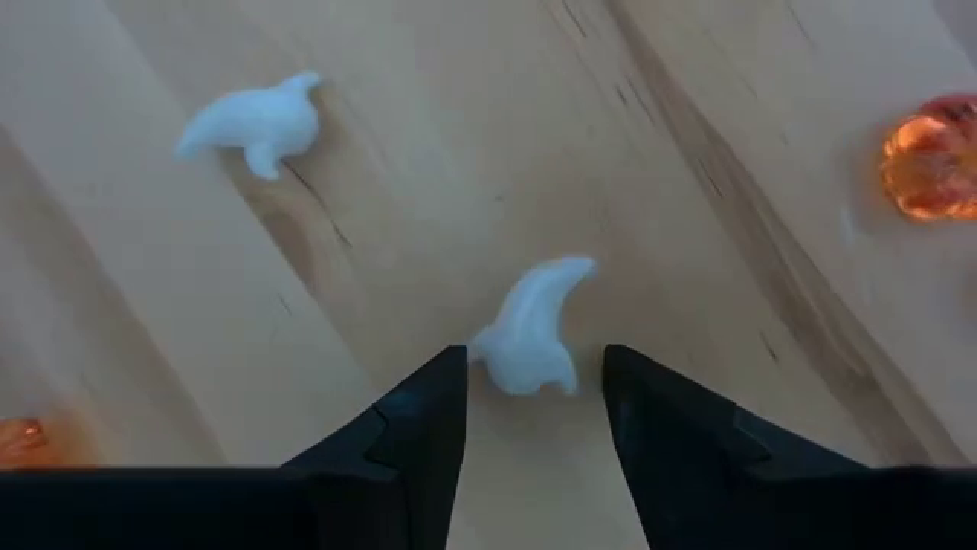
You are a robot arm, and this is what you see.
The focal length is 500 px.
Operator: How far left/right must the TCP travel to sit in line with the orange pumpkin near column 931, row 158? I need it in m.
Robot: right by 0.071 m
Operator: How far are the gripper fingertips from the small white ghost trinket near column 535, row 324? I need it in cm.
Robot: 1.3 cm
